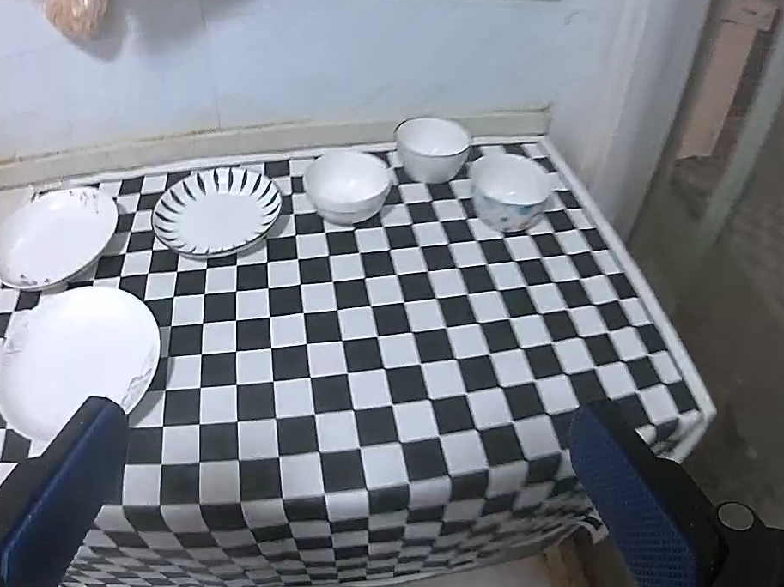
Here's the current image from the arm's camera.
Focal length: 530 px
* **the large white plate at (77, 360) observed depth:** 58.5 centimeters
* **the striped plate at (219, 213) width, estimated:** 19.5 centimeters
* **camera depth of the striped plate at (219, 213):** 77.8 centimeters
* **straight-line distance the striped plate at (219, 213) to the large white plate at (77, 360):** 30.6 centimeters
